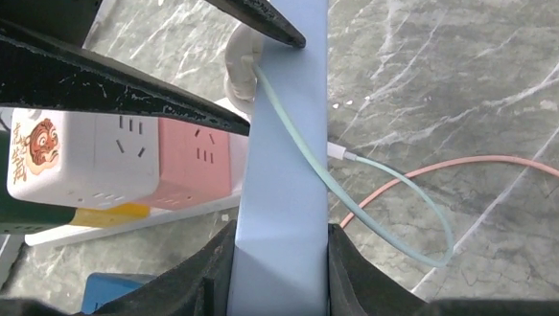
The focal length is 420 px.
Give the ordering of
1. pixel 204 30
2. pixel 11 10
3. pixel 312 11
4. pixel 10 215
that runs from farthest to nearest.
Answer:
pixel 204 30 > pixel 10 215 > pixel 312 11 > pixel 11 10

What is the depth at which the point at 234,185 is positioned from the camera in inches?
11.53

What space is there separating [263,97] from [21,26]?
77 mm

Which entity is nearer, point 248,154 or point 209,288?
point 209,288

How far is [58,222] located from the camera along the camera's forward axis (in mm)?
276

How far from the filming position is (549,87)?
0.735ft

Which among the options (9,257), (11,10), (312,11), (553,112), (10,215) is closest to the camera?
(11,10)

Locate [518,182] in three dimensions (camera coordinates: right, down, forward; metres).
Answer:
(0.131, 0.013, 0.220)

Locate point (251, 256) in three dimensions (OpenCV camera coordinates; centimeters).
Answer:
(-0.8, 2.8, 11.6)

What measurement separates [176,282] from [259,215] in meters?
0.039

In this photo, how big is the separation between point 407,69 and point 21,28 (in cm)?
21.9

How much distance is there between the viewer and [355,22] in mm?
308

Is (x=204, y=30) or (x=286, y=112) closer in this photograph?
(x=286, y=112)

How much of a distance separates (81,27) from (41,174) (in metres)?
0.082

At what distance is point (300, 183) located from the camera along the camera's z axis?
0.129 metres

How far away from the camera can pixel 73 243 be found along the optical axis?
431 mm

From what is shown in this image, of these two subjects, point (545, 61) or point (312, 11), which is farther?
point (545, 61)

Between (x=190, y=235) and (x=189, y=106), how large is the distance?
0.727 ft

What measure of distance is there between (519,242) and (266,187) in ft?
0.526

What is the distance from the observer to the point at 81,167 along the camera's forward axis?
0.205 metres

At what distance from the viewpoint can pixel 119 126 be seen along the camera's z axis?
22.4cm

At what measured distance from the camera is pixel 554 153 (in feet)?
0.704

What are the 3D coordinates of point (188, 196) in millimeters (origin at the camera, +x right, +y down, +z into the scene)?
(-59, 26, 274)
